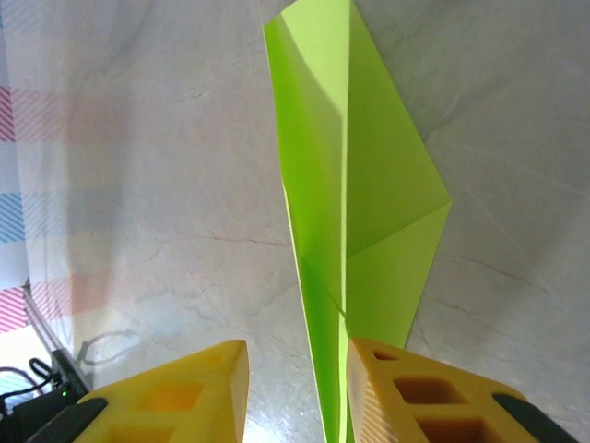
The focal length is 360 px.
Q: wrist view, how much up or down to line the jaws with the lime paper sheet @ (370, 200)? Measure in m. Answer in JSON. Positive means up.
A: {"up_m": 0.022}
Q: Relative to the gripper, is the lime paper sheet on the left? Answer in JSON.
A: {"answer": false}
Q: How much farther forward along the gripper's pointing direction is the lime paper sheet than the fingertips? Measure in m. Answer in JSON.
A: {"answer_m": 0.053}
